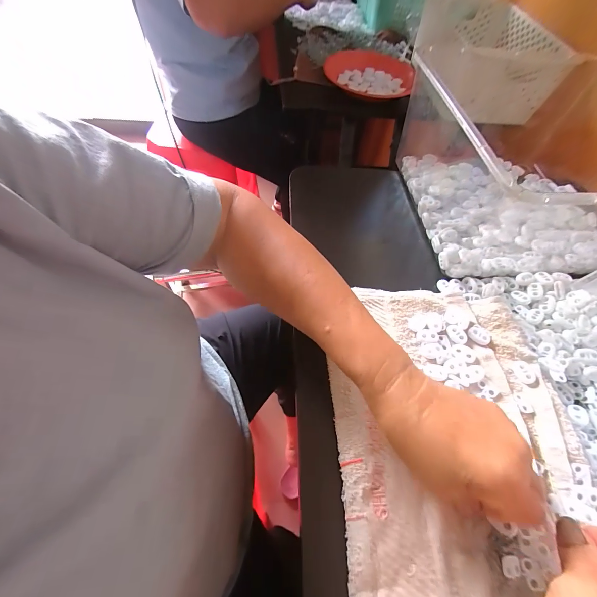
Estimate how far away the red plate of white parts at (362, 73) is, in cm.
61.5
